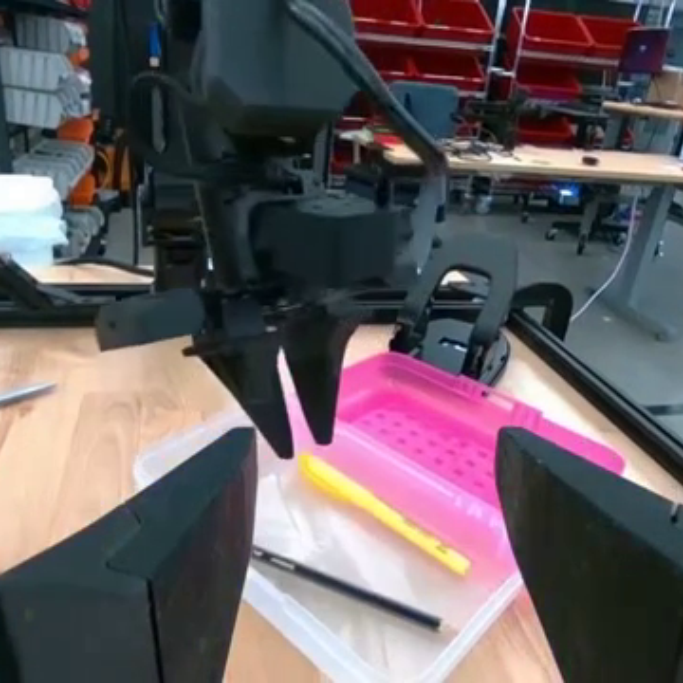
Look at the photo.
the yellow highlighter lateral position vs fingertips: left by 0.9 cm
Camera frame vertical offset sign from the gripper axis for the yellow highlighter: down
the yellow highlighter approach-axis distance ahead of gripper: 25.5 cm
